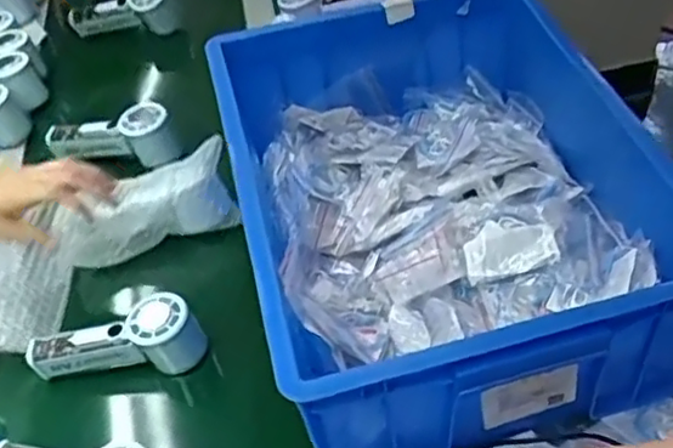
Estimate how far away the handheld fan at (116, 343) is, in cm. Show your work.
Edges: (42, 378), (197, 318)
Real span ~ 15.6 cm
Apparent span = sqrt((197 - 42)**2 + (378 - 318)**2) = 166 px
Focal length ~ 730 px
Depth = focal length * real span / apparent span = 730 * 15.6 / 166 = 68.6 cm
